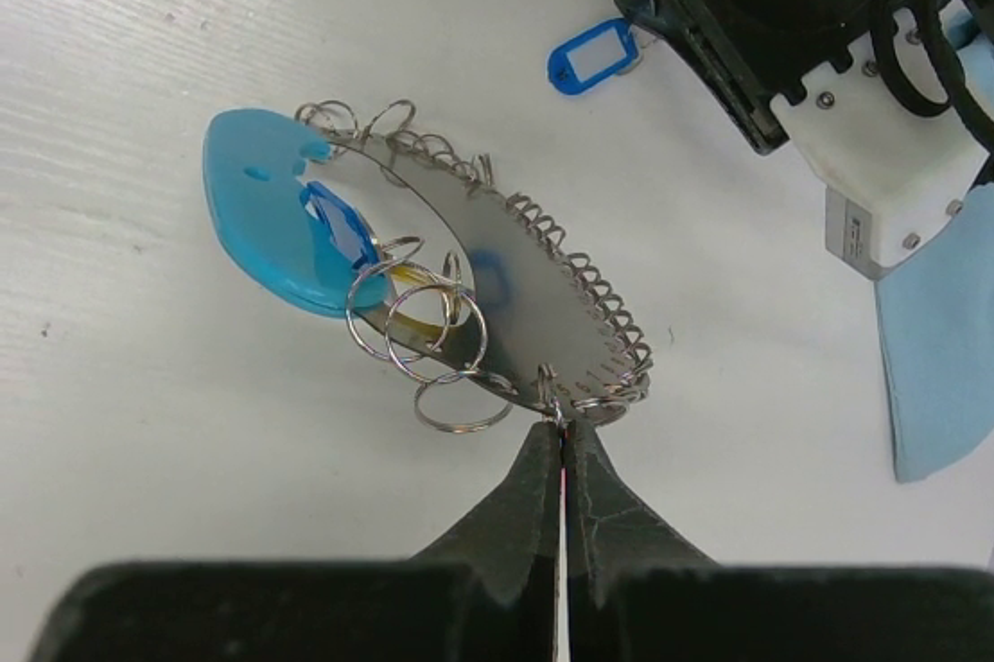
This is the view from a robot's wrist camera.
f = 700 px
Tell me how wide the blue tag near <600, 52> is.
0.022 meters

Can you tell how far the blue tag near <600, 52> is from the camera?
0.318 meters

